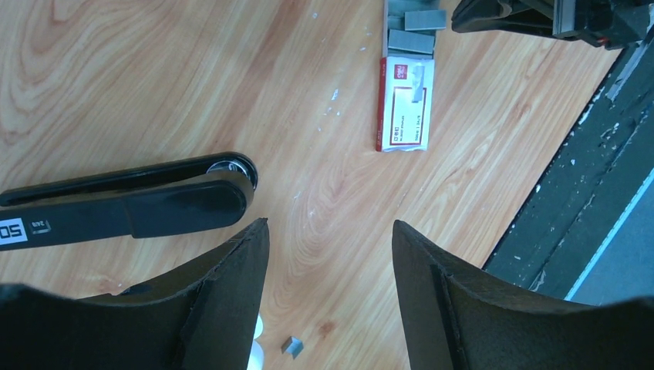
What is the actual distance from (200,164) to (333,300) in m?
0.158

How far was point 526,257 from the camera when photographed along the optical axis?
0.333 meters

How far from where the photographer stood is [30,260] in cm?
21.6

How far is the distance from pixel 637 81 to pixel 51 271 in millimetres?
510

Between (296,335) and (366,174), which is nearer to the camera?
(366,174)

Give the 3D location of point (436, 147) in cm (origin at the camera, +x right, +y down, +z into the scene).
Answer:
(8.5, -3.3, 27.5)

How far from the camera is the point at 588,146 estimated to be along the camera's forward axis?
316 millimetres

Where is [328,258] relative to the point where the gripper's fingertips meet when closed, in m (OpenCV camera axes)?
(-0.003, 0.041, 0.126)

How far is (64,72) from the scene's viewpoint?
195 millimetres

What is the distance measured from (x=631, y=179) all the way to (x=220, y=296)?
16.68 inches

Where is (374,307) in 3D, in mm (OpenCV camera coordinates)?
(37, 109, 301)

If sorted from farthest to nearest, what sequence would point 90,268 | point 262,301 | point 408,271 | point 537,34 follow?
point 262,301 → point 90,268 → point 537,34 → point 408,271

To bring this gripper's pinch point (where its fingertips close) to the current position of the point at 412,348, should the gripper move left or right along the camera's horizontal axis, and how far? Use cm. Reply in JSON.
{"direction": "right", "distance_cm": 2.8}

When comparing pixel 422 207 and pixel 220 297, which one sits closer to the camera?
pixel 220 297

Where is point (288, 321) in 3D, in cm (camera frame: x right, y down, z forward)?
(-3.7, 11.2, 28.1)

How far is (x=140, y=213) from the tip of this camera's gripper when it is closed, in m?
0.105

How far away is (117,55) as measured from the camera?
0.655 ft

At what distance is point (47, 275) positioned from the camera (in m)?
0.221

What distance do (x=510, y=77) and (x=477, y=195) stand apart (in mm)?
103

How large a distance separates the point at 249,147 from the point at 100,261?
0.129 meters

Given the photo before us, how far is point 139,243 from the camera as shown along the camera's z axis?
23.2 centimetres

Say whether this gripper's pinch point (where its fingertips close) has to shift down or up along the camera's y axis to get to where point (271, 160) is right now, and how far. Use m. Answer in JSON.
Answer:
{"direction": "up", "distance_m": 0.037}

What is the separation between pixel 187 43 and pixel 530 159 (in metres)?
0.297

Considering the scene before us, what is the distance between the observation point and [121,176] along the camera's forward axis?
21.1 centimetres

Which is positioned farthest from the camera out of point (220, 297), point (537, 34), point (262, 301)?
point (262, 301)

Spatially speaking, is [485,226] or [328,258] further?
[485,226]

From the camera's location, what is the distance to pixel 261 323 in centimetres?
26.2
